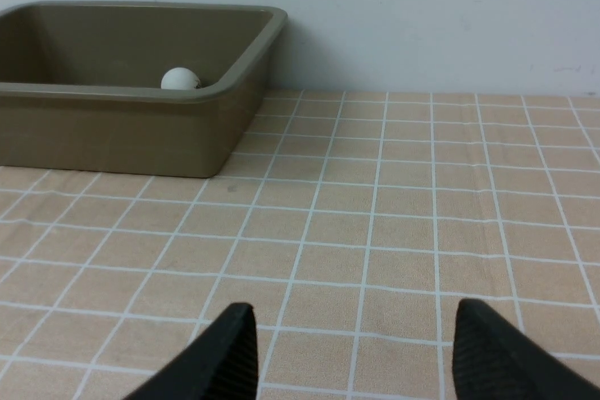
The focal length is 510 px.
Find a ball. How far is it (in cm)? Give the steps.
Position in the image: (180, 78)
Endpoints: (162, 78), (198, 78)
Size in the image = 198 - 162 = 36 px
True size ≈ 3.7 cm
Distance = focal length × true size / size in the image = 510 × 3.7 / 36 = 52.4 cm
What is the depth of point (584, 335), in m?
0.30
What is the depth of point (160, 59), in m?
0.57
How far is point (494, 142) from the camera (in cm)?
48.4
